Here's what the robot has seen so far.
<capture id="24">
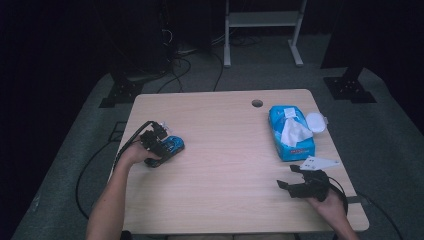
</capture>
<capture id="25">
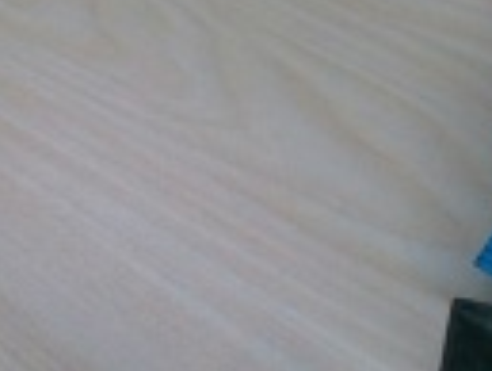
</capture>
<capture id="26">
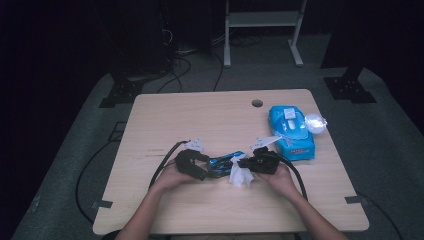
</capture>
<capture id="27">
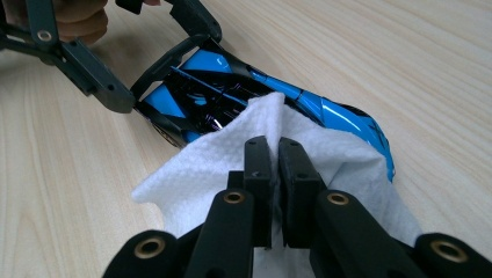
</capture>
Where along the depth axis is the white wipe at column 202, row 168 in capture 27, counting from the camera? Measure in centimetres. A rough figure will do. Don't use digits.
ten centimetres

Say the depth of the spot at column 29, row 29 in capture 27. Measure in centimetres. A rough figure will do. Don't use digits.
twelve centimetres

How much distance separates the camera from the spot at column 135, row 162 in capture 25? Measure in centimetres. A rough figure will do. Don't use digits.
nineteen centimetres

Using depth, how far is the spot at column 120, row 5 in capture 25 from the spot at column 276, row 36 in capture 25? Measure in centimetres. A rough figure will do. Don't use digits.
four centimetres

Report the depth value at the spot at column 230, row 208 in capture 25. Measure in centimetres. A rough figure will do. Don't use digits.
eighteen centimetres

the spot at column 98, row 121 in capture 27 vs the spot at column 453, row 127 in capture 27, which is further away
the spot at column 98, row 121 in capture 27

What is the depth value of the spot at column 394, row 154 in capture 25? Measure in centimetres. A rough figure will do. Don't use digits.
twenty centimetres

